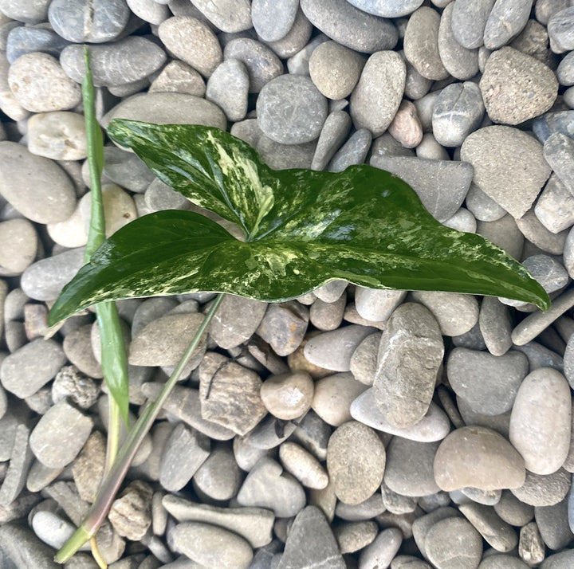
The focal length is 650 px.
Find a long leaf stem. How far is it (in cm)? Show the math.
Location: (131, 449)
Opposite edges: (64, 562), (222, 294)
Span in pixels = sqrt((222 - 64)**2 + (562 - 294)**2) = 311 px
Real span ~ 11.0 cm
Distance from the camera = focal length * real span / span in pixels = 650 * 11.0 / 311 = 23.0 cm
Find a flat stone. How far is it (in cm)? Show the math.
Location: (408, 365)
Opposite edges: (399, 425), (416, 304)
Span in pixels = sqrt((416 - 399)**2 + (425 - 304)**2) = 122 px
Real span ~ 4.2 cm
Distance from the camera = focal length * real span / span in pixels = 650 * 4.2 / 122 = 22.4 cm
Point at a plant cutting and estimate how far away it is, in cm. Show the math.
Location: (269, 247)
Opposite edges: (65, 287), (496, 247)
Span in pixels = sqrt((496 - 65)**2 + (287 - 247)**2) = 433 px
Real span ~ 12.4 cm
Distance from the camera = focal length * real span / span in pixels = 650 * 12.4 / 433 = 18.6 cm
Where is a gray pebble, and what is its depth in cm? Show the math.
Location: (168, 110)
Opposite edges: (106, 113), (222, 111)
Span in pixels = sqrt((222 - 106)**2 + (113 - 111)**2) = 116 px
Real span ~ 4.4 cm
Distance from the camera = focal length * real span / span in pixels = 650 * 4.4 / 116 = 24.7 cm
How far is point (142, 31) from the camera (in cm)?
25.7
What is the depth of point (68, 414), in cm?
24.6
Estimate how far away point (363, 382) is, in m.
0.23
